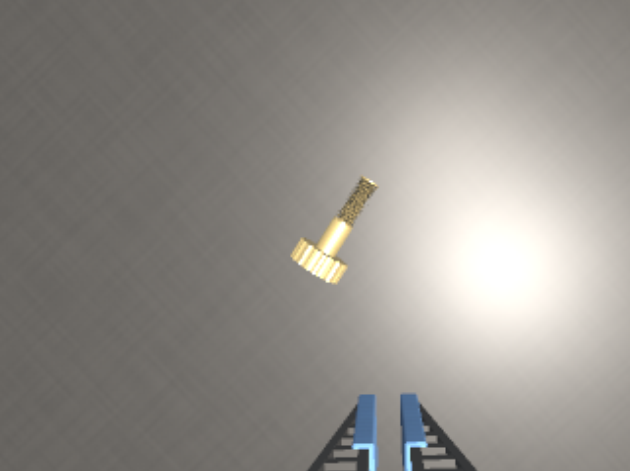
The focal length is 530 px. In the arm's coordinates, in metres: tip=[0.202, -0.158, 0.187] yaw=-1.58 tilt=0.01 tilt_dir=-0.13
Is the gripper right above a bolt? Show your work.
Bolt: at (334, 236)
Going straight down, the gripper lands at: (385, 333)
Error right in the image ≈ -0.025 m
Error up in the image ≈ 0.056 m
Image right, in the arm's axes = (cos(yaw), sin(yaw)) = (cos(-1.58), sin(-1.58)) = (-0.009, -1.000)
Image up, in the arm's axes = (-sin(yaw), cos(yaw)) = (1.000, -0.009)
Move = error right · image right + error up · image up = -0.025 · (-0.009, -1.000) + 0.056 · (1.000, -0.009) = (0.056, 0.024) m
Target = tip + move = (0.202, -0.158) + (0.056, 0.024) = (0.258, -0.134) m
Length of the move = √(0.056² + 0.024²) = 0.061 m
Lined up (within 0.02 m)? 0.061 ≥ 0.02, so no
